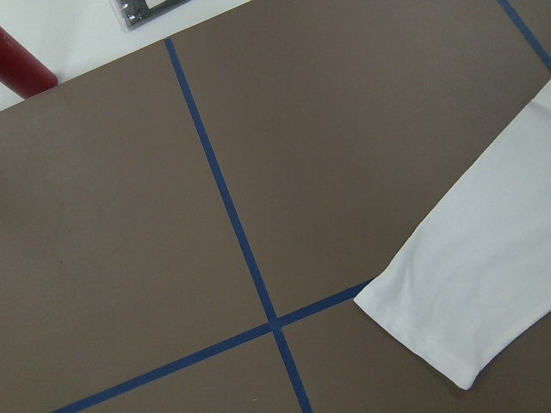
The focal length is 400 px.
How far into the scene is the spot at pixel <468, 138>, counting from the camera (inches)?
17.6
How far does the camera sit from the spot at pixel <156, 280> (inches)?
17.7
How far does the spot at pixel <79, 124> lie from the point of view of this shot (inches)?
20.5
How far is the spot at pixel <227, 206> from me, looking through this camera (inches)?
18.2
Give me the depth of the spot at pixel <136, 161>. Give it in inches.
19.5
The spot at pixel <227, 206> to the spot at pixel <79, 124>, how far (inches)?
9.2
How far into the scene is the spot at pixel <363, 87>, counting from the camera (inches)?
18.9
Q: distance between the spot at pixel <156, 280> and the spot at pixel <294, 80> (inches)?
11.5
